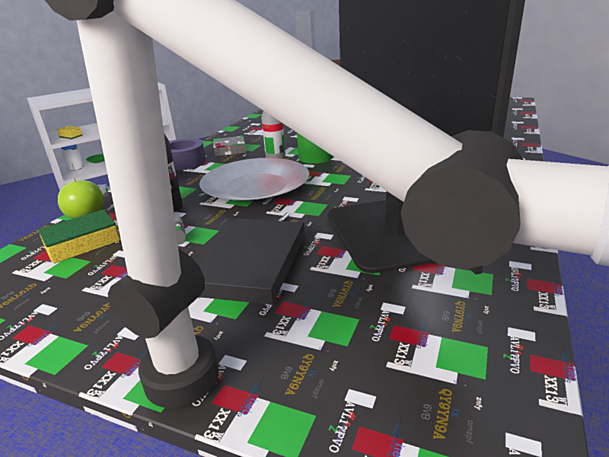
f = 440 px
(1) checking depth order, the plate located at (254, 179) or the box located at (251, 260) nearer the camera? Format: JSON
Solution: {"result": "box"}
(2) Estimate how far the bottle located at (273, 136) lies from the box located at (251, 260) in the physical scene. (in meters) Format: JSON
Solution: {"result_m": 0.522}
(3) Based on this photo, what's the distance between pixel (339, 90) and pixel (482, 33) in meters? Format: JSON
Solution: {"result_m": 0.238}
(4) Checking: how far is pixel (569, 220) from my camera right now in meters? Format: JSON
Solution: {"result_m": 0.227}
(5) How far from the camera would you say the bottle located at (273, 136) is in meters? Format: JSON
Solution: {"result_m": 1.106}
